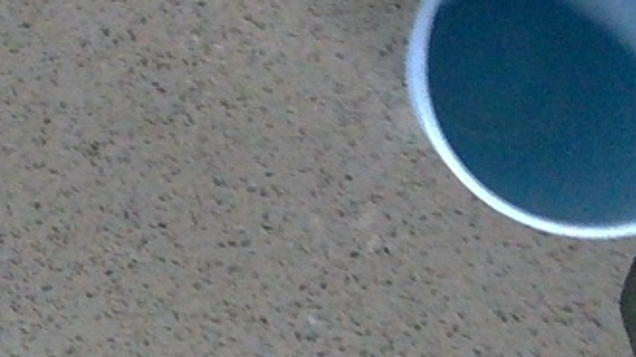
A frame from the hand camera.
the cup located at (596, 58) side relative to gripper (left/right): right
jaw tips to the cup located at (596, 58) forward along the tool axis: 15cm
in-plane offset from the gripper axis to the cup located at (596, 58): 12cm right; 4cm down
